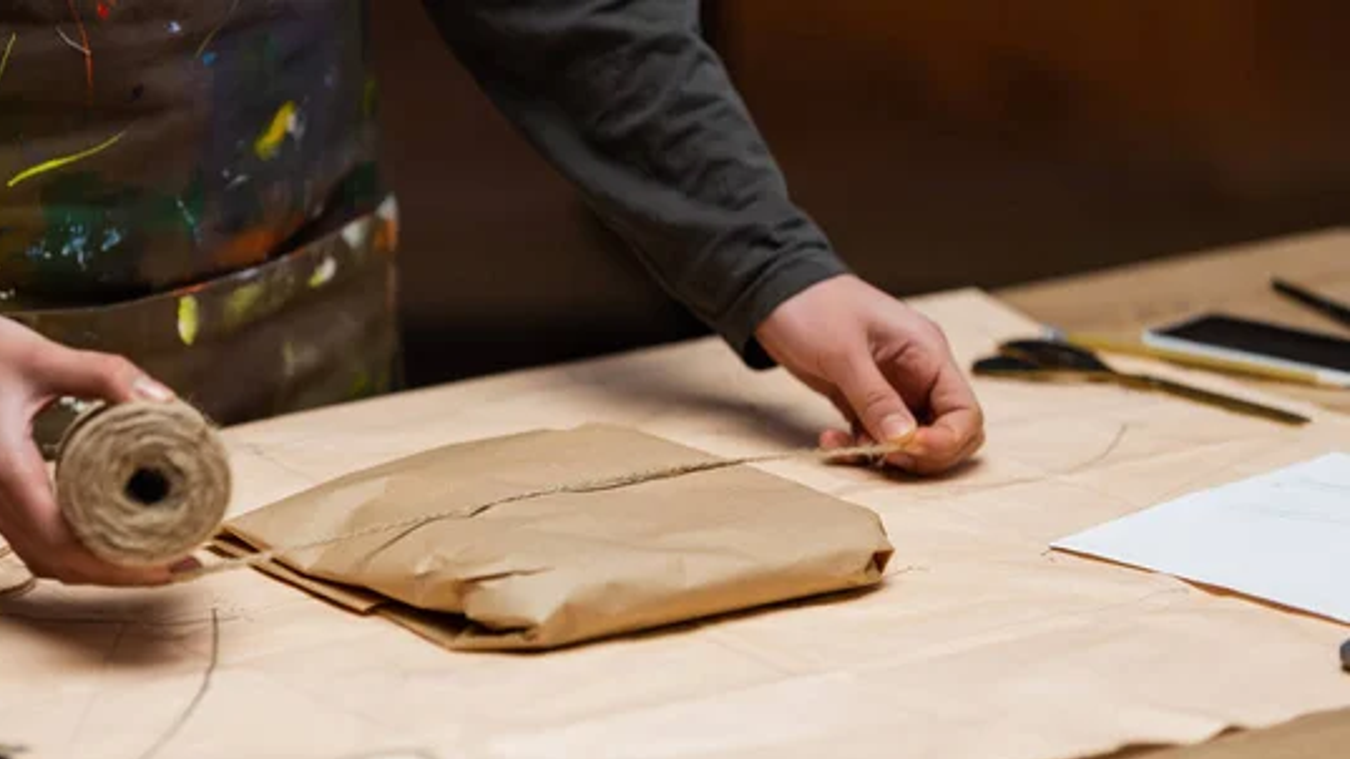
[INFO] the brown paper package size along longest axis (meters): 0.30
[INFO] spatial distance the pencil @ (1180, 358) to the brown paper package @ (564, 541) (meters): 0.57
